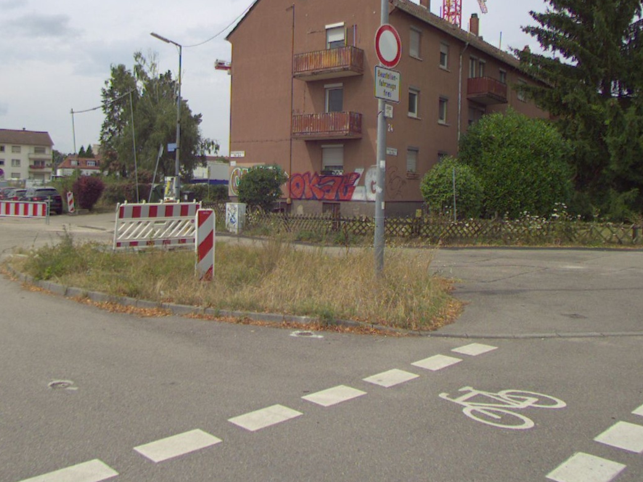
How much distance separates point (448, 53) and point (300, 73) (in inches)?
411

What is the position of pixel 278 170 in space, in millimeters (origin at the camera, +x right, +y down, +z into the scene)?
(-1821, -2860, 25717)

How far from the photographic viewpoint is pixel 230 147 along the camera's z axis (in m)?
32.4

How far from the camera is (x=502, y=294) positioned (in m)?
9.09

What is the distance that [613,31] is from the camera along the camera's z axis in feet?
97.2

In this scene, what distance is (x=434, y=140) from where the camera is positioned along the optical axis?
1233 inches

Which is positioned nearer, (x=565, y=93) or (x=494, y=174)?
(x=494, y=174)

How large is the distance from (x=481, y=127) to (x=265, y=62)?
35.7 ft

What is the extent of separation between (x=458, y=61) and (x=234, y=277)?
27.9 meters

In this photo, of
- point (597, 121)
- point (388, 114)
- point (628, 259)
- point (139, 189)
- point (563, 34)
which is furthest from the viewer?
point (139, 189)

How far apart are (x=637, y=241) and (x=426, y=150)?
13.8 m

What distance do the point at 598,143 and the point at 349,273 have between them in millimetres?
26180

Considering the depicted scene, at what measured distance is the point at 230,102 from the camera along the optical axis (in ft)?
106

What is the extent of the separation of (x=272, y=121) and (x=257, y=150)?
5.58 ft

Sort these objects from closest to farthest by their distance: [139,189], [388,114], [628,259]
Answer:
[628,259]
[388,114]
[139,189]

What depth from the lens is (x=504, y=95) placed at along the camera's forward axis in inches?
1404

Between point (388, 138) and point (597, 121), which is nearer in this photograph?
point (388, 138)

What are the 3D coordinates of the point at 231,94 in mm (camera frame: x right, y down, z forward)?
(-4843, -7575, 32158)

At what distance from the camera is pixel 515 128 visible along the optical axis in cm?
2881

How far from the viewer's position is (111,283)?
804cm

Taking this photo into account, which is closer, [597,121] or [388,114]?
[388,114]

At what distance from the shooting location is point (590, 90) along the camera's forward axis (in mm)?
31962

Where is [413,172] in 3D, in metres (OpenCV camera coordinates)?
(4.23, -3.12, 29.48)
